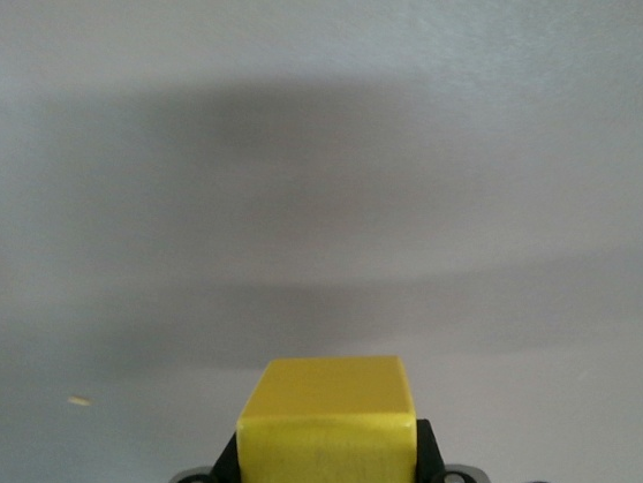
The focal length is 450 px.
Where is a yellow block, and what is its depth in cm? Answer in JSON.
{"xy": [327, 423], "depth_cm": 12.0}
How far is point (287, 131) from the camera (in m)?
0.211
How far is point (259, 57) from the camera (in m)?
0.198
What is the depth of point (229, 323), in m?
0.252
